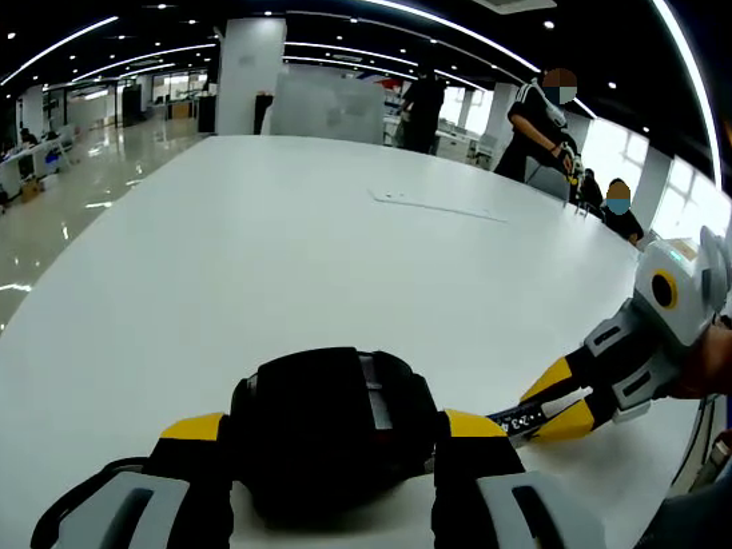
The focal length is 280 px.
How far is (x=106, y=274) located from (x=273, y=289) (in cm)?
18.9

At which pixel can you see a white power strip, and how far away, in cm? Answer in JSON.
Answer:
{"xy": [437, 206], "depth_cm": 51.9}

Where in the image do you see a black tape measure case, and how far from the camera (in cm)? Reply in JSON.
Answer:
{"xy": [330, 425], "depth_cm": 7.3}

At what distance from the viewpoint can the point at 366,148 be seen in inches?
34.93

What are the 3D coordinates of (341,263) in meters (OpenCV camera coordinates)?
(-0.026, -0.011, 0.292)

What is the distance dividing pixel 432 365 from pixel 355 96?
3.495ft

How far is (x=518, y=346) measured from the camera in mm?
241

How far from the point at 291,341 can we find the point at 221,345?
2.07 inches

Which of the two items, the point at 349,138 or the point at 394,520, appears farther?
the point at 349,138

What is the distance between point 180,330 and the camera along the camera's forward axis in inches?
6.98

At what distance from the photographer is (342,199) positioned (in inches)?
17.53

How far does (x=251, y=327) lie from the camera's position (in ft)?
0.651

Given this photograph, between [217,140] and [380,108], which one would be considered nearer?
[217,140]

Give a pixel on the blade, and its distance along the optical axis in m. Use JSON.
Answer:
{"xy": [518, 420], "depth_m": 0.158}

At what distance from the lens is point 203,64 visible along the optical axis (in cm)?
360.9

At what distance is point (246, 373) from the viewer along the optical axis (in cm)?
16.5

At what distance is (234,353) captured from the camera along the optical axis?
176 mm

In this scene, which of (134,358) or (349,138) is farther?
(349,138)

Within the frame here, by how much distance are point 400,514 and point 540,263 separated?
1.449 feet

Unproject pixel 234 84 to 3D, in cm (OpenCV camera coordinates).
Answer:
(-184.5, -281.1, 311.3)
